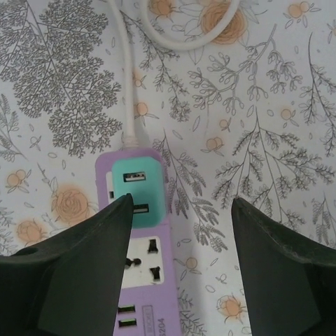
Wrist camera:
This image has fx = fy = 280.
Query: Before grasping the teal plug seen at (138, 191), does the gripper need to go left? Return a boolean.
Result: true
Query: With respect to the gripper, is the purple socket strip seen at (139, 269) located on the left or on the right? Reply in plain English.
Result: To reach the purple socket strip seen at (139, 269), the hand has to go left.
